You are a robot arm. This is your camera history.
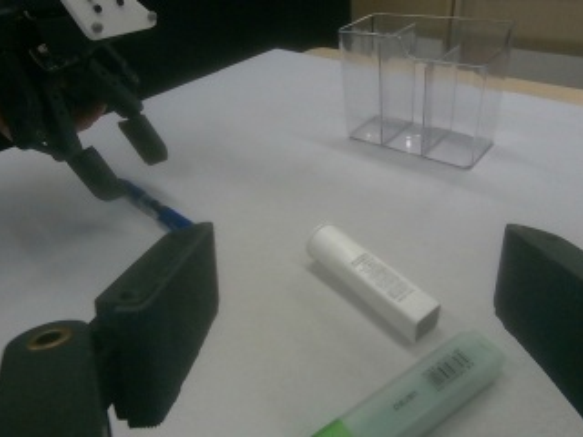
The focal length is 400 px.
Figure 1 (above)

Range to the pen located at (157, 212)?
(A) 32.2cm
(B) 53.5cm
A
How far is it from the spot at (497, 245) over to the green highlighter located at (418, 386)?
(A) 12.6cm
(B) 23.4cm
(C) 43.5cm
A
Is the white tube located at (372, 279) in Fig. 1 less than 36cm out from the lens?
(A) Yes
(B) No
A
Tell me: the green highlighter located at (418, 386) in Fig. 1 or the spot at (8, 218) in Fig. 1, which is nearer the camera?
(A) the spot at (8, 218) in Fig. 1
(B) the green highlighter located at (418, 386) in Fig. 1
B
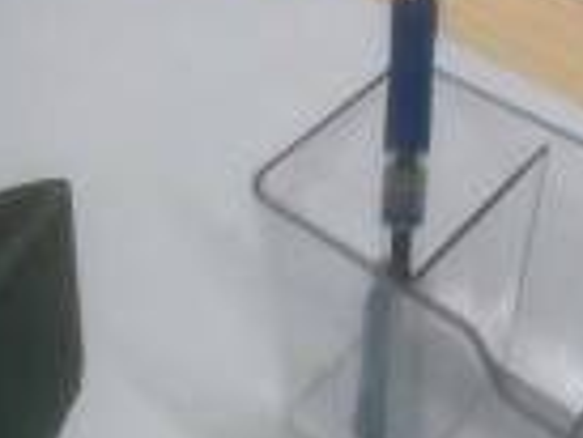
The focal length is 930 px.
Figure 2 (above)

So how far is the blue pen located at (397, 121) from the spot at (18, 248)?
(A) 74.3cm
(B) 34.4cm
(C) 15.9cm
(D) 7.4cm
C
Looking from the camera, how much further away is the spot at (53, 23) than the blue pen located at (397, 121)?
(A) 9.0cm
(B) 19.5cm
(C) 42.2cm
B
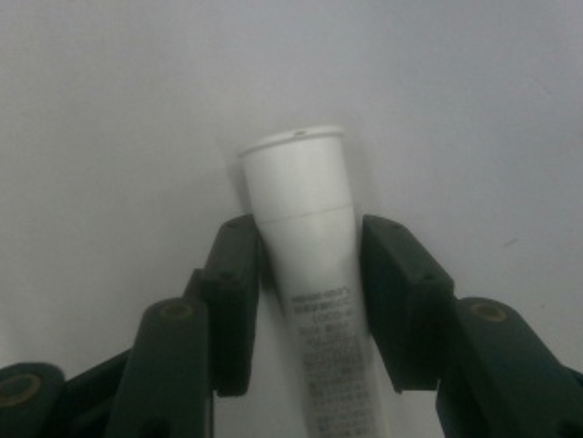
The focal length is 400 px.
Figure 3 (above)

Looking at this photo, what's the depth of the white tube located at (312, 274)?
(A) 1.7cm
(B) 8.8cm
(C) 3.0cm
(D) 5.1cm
B
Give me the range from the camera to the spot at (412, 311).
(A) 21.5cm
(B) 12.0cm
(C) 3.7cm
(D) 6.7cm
D
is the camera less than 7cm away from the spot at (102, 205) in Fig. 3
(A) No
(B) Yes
A
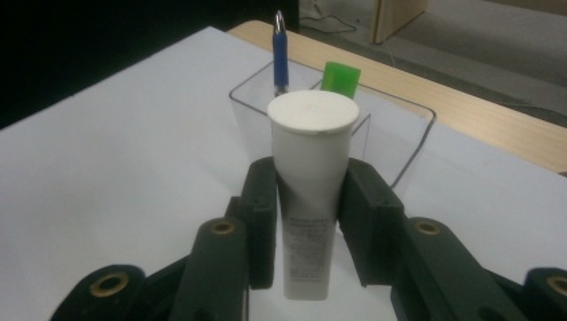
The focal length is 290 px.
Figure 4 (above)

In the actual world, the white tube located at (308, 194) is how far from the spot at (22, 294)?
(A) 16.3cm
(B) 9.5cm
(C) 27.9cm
C
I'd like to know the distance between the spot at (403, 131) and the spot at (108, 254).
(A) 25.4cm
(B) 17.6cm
A
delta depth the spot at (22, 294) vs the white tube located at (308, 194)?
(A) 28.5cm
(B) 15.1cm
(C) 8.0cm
B
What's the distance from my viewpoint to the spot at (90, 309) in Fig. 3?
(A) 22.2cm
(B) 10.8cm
B
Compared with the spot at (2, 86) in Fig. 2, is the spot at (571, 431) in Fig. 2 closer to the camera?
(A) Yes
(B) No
A
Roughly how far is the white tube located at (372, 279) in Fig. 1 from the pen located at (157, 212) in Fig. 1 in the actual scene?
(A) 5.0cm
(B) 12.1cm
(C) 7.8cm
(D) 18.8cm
D
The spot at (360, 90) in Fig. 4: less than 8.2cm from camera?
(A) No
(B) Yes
A
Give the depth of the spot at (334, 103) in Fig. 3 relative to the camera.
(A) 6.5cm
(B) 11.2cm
B
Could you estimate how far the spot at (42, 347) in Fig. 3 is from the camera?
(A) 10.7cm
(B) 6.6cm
A
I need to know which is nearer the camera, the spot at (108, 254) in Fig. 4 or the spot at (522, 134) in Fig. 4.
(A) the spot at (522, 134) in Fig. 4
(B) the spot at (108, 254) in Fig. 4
B
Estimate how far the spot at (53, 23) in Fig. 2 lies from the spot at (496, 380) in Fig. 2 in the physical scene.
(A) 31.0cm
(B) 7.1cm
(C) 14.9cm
A
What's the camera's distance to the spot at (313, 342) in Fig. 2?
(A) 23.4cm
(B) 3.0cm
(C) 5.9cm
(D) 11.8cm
A
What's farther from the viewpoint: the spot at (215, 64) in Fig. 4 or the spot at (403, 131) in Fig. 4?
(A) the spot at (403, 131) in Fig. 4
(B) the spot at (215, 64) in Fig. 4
B
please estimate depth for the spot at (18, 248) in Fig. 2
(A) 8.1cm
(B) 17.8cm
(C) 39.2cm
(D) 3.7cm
A
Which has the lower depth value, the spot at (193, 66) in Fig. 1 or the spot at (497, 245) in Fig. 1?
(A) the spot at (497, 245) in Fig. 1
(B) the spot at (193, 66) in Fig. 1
A
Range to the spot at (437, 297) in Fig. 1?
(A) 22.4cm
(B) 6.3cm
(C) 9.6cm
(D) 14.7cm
A
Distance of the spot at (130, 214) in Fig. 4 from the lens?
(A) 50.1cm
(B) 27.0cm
B
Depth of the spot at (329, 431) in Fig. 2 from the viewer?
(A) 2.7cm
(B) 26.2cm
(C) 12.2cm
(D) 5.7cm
B
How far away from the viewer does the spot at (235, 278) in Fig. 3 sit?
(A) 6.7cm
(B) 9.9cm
A
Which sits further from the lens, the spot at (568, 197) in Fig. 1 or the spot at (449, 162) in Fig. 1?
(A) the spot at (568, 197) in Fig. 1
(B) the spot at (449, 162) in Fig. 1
B
